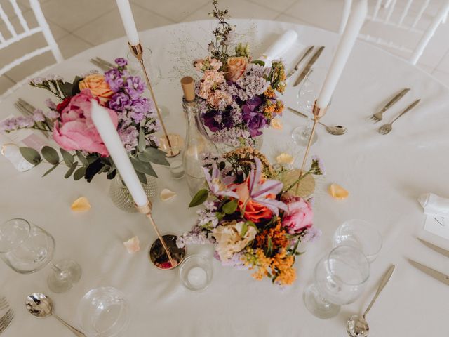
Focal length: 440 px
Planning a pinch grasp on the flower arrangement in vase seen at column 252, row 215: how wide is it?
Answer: Approximately 0.235 m
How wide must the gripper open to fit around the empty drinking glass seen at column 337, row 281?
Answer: Approximately 0.090 m
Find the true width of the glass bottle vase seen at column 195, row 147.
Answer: Approximately 0.065 m
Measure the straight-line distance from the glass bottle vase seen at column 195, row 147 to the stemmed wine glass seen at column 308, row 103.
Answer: Approximately 0.330 m
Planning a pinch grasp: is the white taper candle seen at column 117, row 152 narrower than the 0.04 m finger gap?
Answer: Yes
